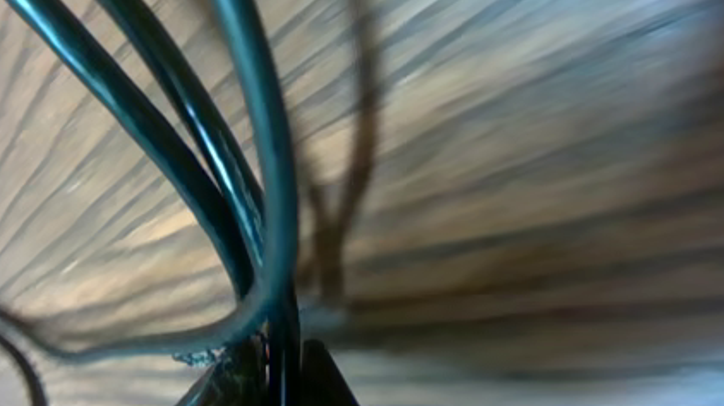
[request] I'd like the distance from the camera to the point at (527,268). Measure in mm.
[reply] 77 millimeters.
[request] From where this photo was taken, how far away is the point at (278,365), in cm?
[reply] 8.6 centimeters.
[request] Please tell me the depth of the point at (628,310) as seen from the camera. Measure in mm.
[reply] 73 millimeters.
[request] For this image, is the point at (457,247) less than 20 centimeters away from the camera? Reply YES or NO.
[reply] YES.
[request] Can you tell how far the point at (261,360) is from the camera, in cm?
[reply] 8.4 centimeters.
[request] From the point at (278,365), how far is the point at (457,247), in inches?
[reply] 1.3 inches.
